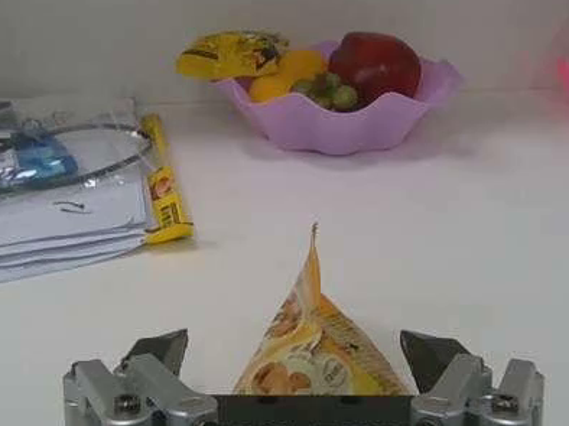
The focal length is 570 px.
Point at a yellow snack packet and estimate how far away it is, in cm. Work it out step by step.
Position in the image: (316, 350)
Opposite edges: (238, 378), (348, 316)
Span in pixels = sqrt((348 - 238)^2 + (378 - 316)^2) = 126 px
Physical span: about 4.8 cm
Depth = focal length * physical span / span in pixels = 570 * 4.8 / 126 = 21.7 cm
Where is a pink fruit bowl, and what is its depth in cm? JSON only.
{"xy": [335, 103], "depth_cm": 45.2}
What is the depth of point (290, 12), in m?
0.584
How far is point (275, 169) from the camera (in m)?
0.453
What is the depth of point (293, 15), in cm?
58.6
